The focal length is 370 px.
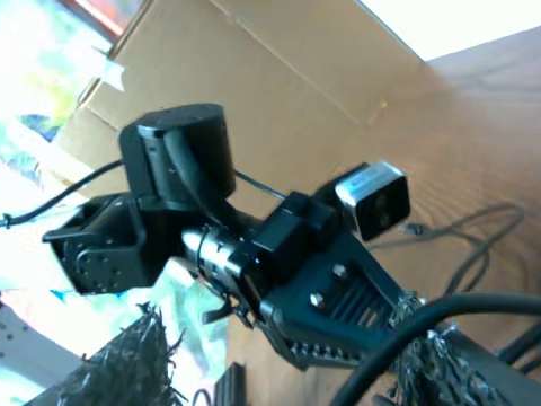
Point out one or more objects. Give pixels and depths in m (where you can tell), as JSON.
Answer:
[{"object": "black cable", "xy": [497, 306]}, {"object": "cardboard wall", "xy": [283, 79], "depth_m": 0.892}]

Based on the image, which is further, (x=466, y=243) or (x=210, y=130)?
(x=466, y=243)

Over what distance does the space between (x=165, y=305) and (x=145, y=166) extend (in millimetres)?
863

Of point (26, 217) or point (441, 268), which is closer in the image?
point (26, 217)

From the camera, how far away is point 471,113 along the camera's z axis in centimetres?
55.1

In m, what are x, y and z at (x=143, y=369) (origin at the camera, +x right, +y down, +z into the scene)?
(-0.029, 0.038, 0.083)

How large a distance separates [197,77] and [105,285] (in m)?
0.714

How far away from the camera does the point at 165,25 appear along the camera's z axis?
0.842 m

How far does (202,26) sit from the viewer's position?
847 millimetres

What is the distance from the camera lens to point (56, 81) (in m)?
0.865

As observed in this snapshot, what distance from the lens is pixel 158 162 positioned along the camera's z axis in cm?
22.9

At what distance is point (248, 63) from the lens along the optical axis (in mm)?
876

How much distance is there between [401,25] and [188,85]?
1.709 feet

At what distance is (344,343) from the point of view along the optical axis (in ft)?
0.570

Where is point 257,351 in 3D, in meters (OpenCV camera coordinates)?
(-0.023, 0.265, 0.655)

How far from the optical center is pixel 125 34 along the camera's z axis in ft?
2.768

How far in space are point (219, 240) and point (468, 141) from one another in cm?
43.0

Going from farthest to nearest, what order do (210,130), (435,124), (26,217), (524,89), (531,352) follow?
1. (435,124)
2. (524,89)
3. (26,217)
4. (531,352)
5. (210,130)
